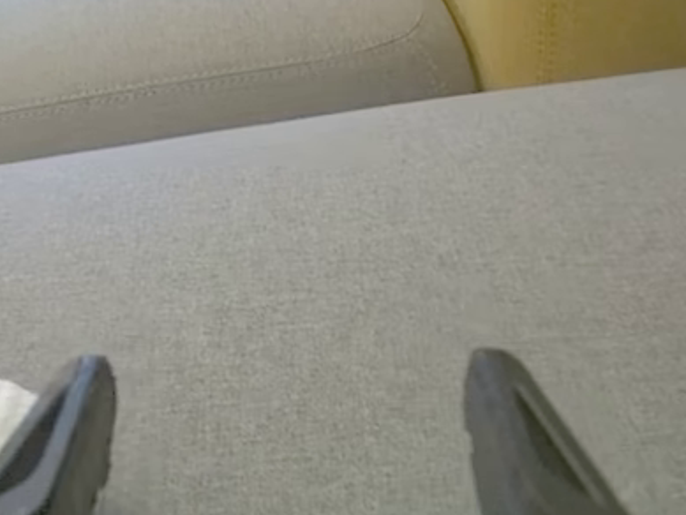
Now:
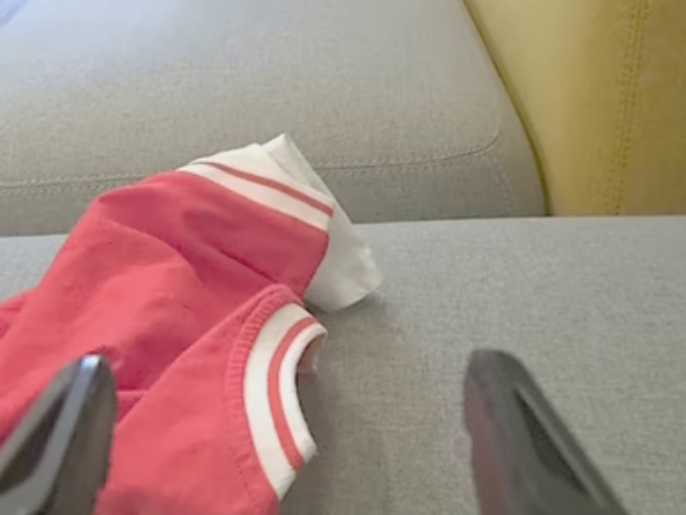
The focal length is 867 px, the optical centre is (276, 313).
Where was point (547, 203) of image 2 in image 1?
[477, 81]
